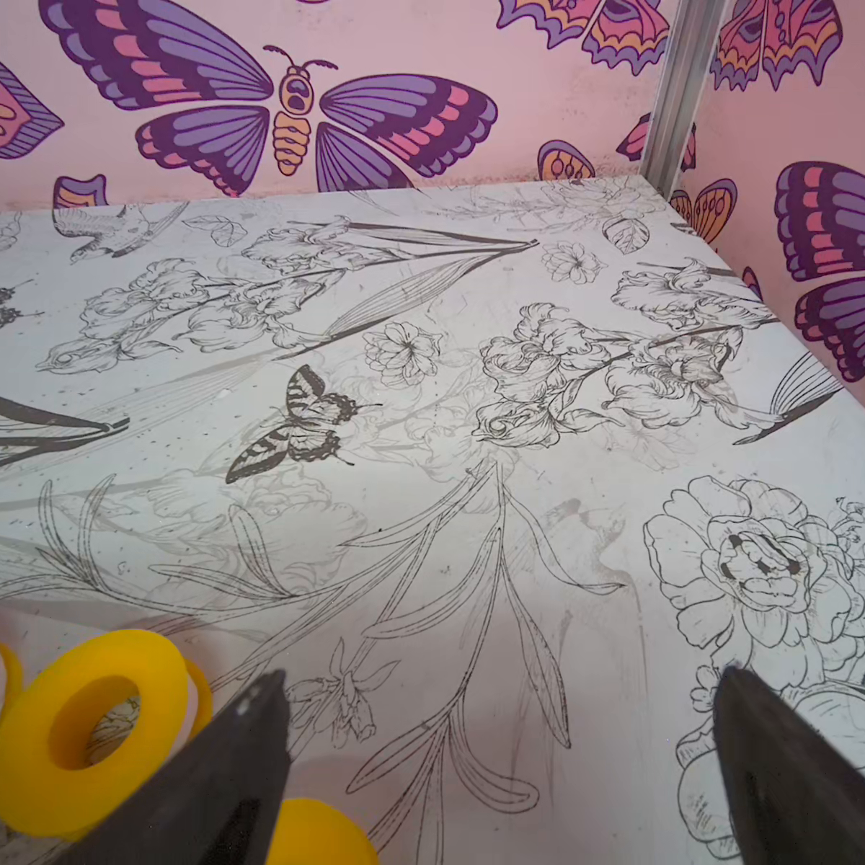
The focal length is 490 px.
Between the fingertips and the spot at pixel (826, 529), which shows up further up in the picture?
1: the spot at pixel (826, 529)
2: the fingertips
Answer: 1
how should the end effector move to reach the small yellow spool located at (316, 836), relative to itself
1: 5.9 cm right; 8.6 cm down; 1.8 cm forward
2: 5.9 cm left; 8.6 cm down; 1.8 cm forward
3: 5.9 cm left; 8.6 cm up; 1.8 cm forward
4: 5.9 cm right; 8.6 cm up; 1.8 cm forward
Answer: 2
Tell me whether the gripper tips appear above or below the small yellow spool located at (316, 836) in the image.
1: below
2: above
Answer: 2
